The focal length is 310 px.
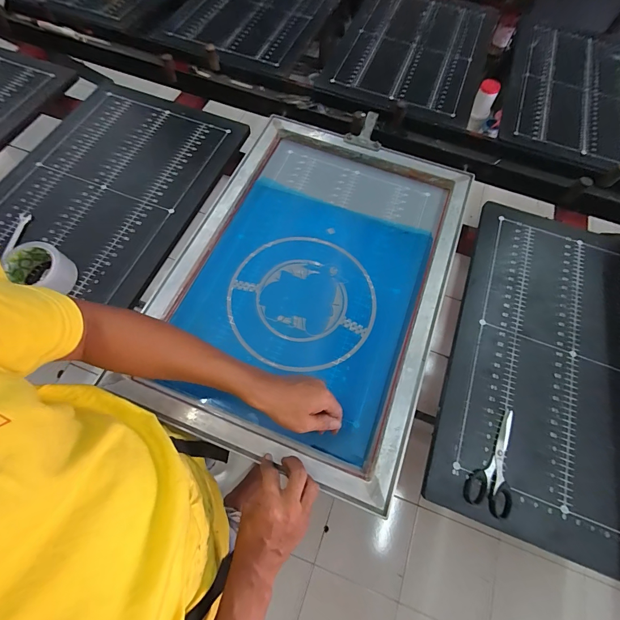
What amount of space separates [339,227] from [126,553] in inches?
22.73

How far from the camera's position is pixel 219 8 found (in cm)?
97.3

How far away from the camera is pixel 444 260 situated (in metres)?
0.593

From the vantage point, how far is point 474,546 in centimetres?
118.1

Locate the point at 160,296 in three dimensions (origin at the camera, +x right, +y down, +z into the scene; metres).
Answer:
(-0.261, -0.023, 0.548)

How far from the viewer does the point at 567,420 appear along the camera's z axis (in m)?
0.509

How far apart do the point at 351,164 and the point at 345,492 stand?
0.639m

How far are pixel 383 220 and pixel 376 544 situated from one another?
1202mm

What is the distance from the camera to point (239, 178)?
2.121 feet

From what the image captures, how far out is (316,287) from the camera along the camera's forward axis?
0.583 m

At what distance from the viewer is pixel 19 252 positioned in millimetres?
551

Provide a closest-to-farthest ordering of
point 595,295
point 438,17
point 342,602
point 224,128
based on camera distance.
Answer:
point 595,295, point 224,128, point 438,17, point 342,602

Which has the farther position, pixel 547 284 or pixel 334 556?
pixel 334 556

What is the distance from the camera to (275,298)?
0.573 meters

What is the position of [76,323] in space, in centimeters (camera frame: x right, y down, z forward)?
(-23.4, 1.4, 31.6)

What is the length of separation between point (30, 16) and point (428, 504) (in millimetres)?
2055

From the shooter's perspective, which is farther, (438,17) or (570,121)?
(438,17)

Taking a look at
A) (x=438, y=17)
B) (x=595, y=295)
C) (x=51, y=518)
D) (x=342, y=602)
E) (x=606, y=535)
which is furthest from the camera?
(x=342, y=602)

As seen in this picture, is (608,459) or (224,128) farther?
(224,128)

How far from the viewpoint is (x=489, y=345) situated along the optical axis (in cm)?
55.5

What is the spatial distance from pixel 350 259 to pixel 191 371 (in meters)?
0.368

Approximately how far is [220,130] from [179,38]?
1.382 ft

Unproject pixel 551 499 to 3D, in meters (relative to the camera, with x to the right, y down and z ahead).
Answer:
(0.358, 0.280, 0.466)
